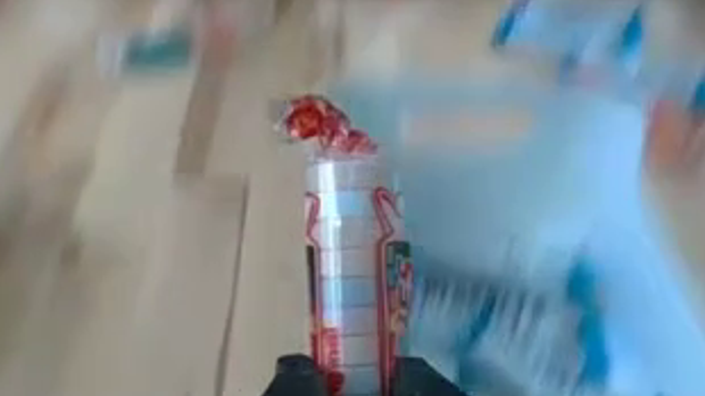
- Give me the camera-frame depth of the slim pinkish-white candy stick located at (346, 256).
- 100 millimeters
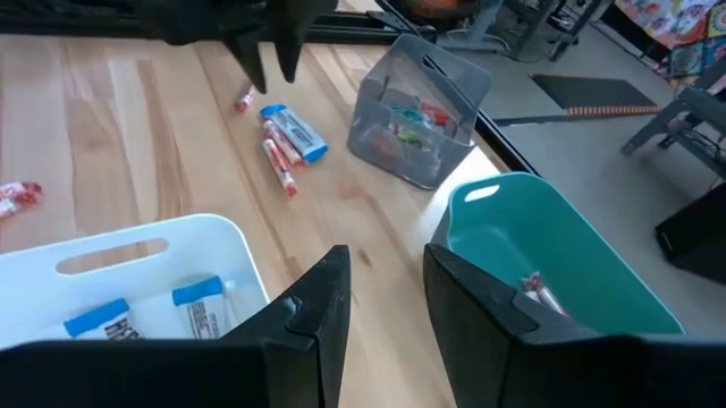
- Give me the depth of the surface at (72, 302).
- 222 millimeters
